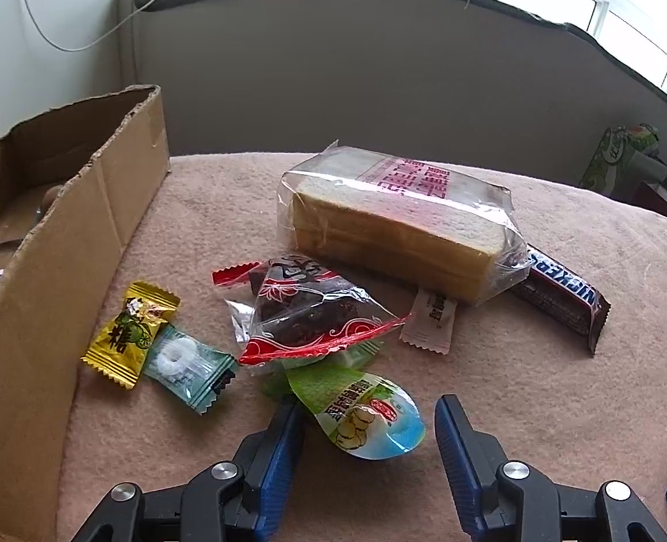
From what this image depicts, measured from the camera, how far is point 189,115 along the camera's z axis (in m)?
0.619

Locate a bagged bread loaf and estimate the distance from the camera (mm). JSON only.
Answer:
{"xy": [400, 223], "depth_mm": 149}

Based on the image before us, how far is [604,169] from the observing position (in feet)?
2.277

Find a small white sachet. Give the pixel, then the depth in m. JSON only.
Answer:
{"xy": [429, 321], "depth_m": 0.154}

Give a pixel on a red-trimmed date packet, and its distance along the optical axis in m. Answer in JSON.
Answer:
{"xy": [307, 318], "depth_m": 0.109}

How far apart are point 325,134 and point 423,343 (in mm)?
621

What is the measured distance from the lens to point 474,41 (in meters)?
0.543

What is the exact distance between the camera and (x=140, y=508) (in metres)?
0.060

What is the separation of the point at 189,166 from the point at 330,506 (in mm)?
234

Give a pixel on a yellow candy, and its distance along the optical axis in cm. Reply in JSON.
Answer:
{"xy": [132, 333], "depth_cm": 12.9}

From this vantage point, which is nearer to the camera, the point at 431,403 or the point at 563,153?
the point at 431,403

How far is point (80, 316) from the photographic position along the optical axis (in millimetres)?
122

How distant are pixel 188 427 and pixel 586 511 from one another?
0.127 m

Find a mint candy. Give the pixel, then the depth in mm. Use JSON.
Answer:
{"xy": [184, 364], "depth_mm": 123}

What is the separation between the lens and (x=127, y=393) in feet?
0.388

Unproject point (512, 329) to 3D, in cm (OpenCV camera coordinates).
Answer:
(8.9, 2.7, 15.8)

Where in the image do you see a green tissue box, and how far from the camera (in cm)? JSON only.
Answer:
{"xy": [625, 155], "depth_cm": 61.5}

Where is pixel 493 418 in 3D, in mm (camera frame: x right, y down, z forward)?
(64, 59, 123)

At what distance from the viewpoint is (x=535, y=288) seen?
0.164 meters

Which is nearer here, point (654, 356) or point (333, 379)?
point (333, 379)

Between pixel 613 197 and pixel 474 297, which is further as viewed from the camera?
pixel 613 197

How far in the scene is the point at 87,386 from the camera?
11.7 centimetres

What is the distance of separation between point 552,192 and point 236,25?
57.7cm
